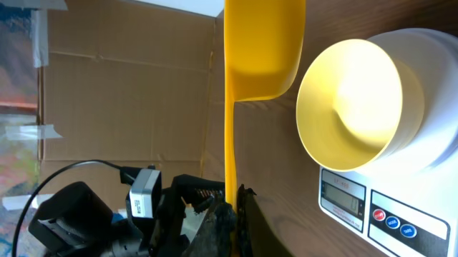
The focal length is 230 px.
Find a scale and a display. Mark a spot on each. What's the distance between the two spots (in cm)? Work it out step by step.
Scale: pixel (391, 200), depth ≈ 22.1 cm
Display: pixel (334, 195), depth ≈ 29.3 cm
Gap in the image plane ≈ 2.7 cm
Depth gap = 29.3 - 22.1 = 7.2 cm
Straight-line distance = √(gap in the image plane² + depth gap²) = √(2.7² + 7.2²) = 7.7 cm
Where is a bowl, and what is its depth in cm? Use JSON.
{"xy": [360, 108], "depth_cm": 23.8}
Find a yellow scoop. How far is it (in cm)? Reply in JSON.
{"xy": [265, 23], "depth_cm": 10.1}
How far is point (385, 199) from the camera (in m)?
0.228
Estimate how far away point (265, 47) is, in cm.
10.4
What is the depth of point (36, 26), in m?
0.767
